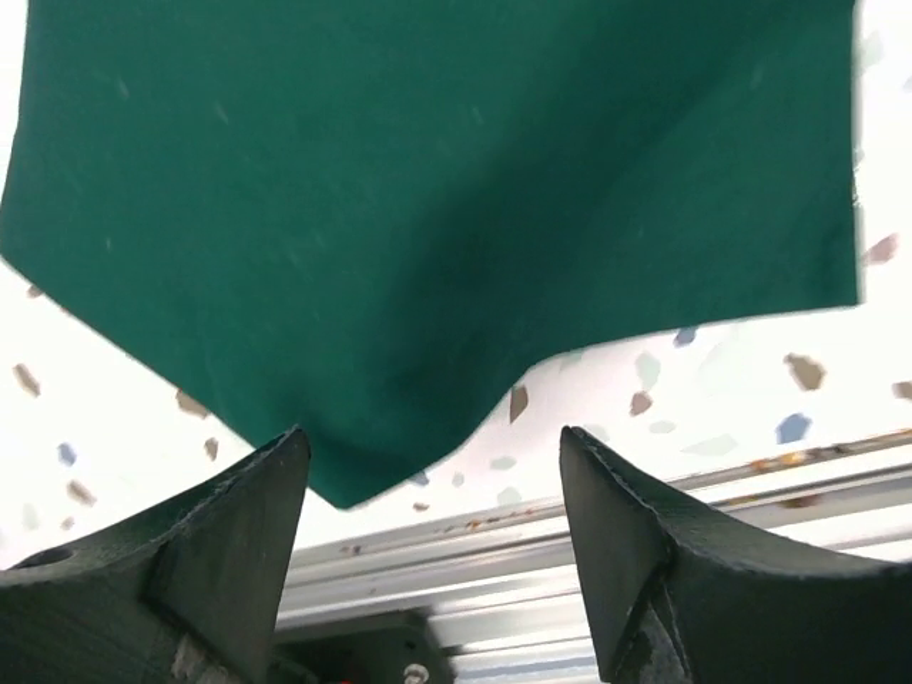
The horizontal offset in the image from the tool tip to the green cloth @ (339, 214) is 1in to the left.
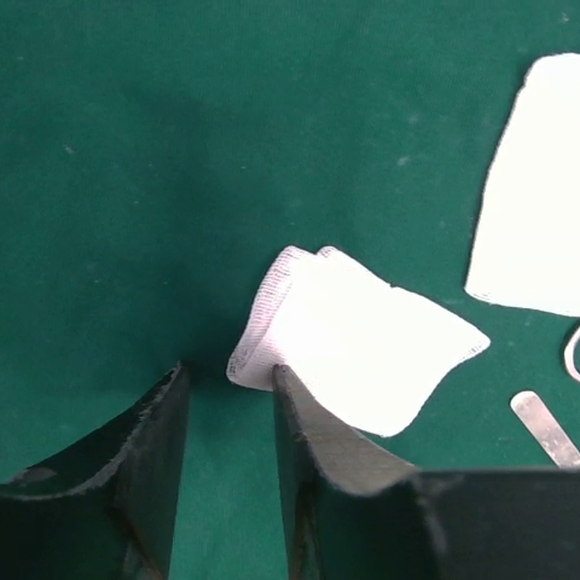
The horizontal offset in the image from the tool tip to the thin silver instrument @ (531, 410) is 4in to the right.
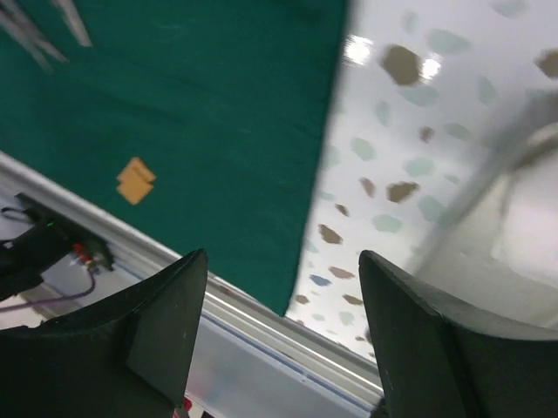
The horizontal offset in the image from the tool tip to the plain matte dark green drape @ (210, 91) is 2in to the left.
